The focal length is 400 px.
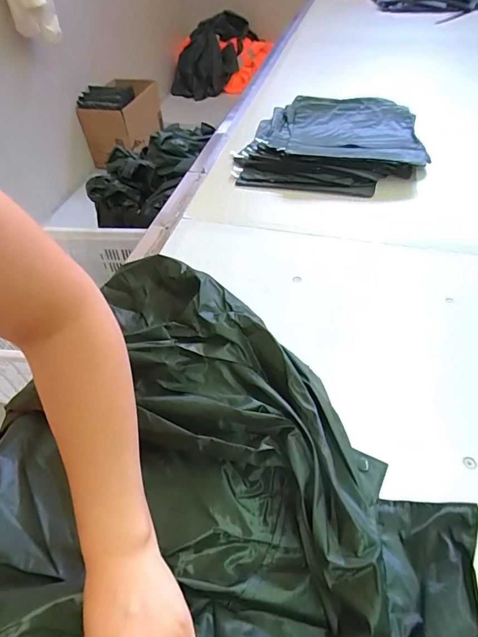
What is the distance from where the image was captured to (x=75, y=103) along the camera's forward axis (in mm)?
2145

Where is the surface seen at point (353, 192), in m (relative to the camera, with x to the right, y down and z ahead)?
(0.217, -0.241, 0.764)

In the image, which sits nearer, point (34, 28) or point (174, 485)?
point (174, 485)

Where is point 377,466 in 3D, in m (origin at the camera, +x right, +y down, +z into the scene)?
(0.145, 0.155, 0.415)

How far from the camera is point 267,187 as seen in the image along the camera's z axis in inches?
31.41

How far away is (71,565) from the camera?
357mm

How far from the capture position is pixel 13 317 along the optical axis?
0.278m

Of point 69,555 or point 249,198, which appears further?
point 249,198

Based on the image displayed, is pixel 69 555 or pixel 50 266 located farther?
pixel 69 555

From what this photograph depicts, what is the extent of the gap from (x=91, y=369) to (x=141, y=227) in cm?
119.4

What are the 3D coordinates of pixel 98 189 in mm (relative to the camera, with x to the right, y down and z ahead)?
(-503, -463, 1423)

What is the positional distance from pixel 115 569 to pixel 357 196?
0.706 metres

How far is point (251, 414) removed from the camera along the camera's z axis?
388 millimetres

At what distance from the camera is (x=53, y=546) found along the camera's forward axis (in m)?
0.368

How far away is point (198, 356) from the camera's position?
17.08 inches

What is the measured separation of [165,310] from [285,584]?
1.097ft

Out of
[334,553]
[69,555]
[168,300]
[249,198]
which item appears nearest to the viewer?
[334,553]

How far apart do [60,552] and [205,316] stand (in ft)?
0.882

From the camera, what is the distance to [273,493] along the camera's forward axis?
0.403m

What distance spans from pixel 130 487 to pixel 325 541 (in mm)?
165

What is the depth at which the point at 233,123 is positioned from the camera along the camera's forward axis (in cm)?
104.0

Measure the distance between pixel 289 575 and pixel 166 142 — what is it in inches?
56.84

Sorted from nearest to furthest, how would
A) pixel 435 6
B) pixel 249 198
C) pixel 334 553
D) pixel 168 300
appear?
pixel 334 553
pixel 168 300
pixel 249 198
pixel 435 6
